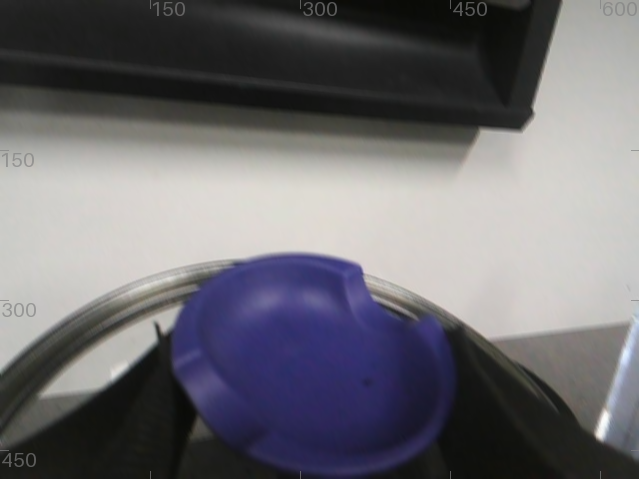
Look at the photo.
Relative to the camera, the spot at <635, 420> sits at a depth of 56.1 cm.
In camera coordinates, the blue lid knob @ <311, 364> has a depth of 10.5 cm.
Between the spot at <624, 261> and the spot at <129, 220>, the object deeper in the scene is the spot at <624, 261>.
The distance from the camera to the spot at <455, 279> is 64.0 cm.
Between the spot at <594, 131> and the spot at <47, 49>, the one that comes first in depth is the spot at <47, 49>.
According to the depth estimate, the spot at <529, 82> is 51.1 cm from the camera.
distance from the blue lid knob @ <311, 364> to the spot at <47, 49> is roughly 35.3 cm
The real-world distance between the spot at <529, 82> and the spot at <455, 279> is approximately 25.8 cm.
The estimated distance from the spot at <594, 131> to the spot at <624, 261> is 22.5 cm.
